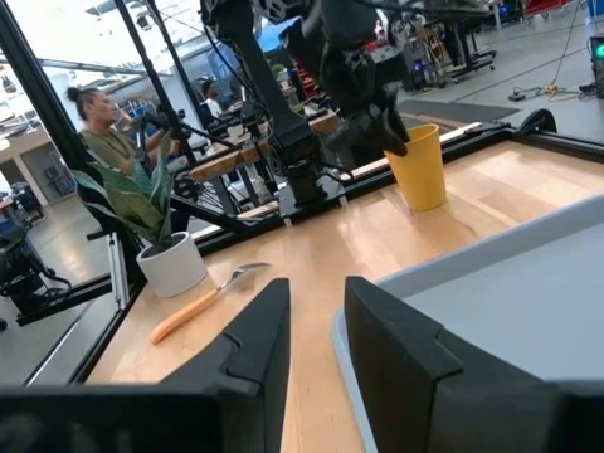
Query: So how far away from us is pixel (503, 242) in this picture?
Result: About 0.423 meters
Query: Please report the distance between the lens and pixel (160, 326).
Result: About 0.540 meters
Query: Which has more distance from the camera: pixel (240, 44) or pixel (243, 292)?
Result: Pixel (240, 44)
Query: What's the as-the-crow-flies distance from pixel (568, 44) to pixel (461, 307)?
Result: About 5.710 meters
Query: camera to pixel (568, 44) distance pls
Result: About 4.793 meters
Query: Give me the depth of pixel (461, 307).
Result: About 0.378 meters
